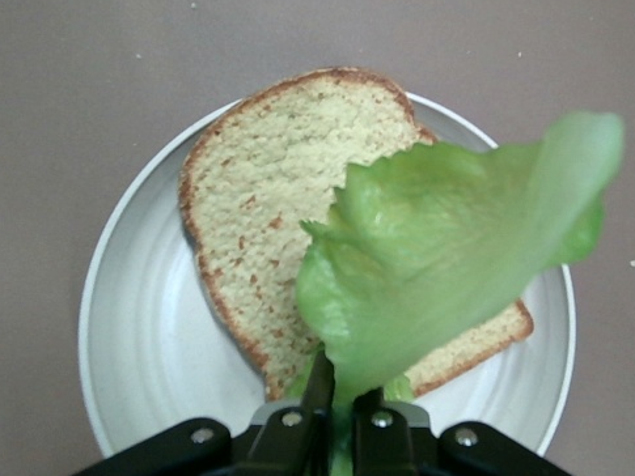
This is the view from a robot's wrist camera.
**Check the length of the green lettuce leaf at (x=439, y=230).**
~9.3cm.

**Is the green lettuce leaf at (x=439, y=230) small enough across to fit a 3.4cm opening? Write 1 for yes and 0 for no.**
0

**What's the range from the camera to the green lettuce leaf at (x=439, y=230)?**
~12.8cm.

